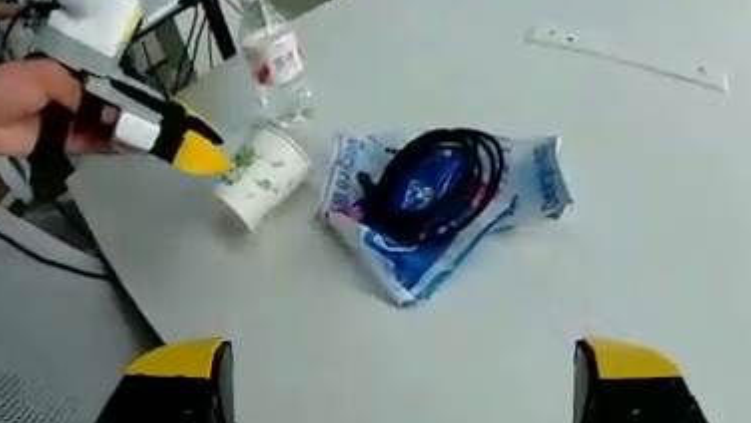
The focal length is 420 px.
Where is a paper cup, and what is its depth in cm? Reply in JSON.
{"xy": [272, 164], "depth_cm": 35.5}
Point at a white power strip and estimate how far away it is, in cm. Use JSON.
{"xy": [702, 74], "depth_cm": 44.0}
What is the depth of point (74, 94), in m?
0.230
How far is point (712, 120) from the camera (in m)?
0.371
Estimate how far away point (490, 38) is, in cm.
58.2
